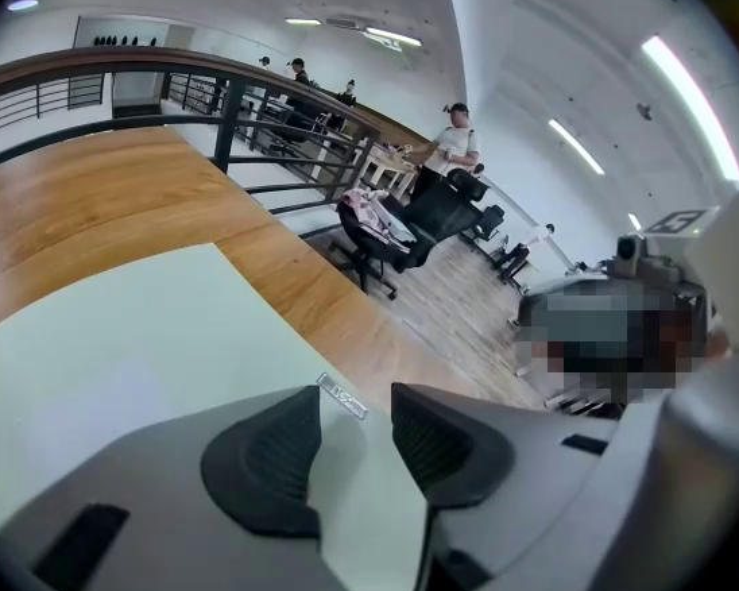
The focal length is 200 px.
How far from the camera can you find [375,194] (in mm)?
1257

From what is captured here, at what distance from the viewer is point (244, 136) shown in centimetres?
204.6

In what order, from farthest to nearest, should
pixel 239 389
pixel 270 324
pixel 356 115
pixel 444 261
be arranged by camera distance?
pixel 444 261
pixel 356 115
pixel 270 324
pixel 239 389

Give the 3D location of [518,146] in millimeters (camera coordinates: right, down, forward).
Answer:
(3410, -3298, 3373)

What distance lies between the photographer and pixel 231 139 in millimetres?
611

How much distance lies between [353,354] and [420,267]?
89.23 inches

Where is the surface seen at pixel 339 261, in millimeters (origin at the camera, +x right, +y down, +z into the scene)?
(-242, -277, 1595)

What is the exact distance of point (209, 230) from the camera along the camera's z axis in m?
0.22

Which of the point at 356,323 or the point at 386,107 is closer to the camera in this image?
the point at 356,323

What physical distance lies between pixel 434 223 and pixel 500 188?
13.796 ft

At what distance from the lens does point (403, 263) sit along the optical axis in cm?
123.6

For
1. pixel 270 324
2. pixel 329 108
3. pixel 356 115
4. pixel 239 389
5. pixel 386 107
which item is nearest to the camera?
pixel 239 389

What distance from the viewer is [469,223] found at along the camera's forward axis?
4.236ft

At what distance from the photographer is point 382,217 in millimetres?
1275

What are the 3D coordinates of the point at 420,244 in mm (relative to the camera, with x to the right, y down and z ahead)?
(308, -306, 1197)

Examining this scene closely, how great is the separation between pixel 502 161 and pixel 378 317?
18.092 ft

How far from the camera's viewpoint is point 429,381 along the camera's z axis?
0.26 m

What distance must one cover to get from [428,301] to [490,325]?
1.06m

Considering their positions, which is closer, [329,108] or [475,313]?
[329,108]

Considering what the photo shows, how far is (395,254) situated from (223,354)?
3.641 ft

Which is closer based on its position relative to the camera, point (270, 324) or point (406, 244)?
point (270, 324)

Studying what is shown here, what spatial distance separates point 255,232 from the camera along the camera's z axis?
0.26m

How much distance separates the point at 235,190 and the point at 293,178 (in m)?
2.21
